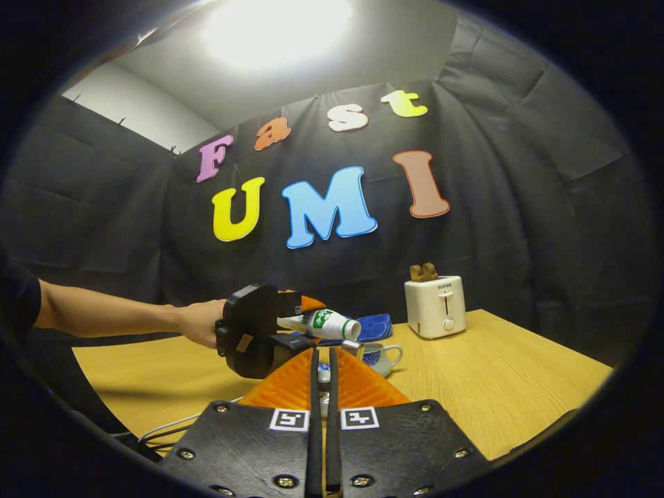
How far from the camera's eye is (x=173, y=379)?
0.294m

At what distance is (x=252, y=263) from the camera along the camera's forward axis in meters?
0.875

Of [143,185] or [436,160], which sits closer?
[436,160]

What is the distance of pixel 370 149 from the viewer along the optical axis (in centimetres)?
85.4

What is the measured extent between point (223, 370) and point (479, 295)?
2.795ft

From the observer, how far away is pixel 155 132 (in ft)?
3.726

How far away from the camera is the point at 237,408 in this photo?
0.059 metres

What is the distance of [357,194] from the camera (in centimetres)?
81.6

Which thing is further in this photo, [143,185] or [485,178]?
[143,185]

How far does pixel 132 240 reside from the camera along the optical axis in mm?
794

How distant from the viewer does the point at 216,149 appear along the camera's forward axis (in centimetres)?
110.2

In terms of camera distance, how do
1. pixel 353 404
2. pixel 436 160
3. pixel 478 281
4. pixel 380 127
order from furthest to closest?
pixel 380 127 → pixel 436 160 → pixel 478 281 → pixel 353 404

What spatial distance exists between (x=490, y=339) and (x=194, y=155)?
1747 mm

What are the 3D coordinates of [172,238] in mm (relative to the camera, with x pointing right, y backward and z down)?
(-857, -962, -68)

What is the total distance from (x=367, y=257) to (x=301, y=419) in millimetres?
735

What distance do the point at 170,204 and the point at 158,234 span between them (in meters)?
0.243

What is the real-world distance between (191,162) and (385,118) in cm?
118.5

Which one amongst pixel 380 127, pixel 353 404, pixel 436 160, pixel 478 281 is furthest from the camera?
pixel 380 127

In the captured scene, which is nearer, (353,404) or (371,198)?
(353,404)

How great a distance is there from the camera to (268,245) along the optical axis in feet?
2.856

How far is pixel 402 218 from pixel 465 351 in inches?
21.97

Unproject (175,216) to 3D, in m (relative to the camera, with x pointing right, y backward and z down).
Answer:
(-0.876, -0.999, -0.219)

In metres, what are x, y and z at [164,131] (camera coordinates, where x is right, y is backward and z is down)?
(-1.460, -1.242, -1.226)
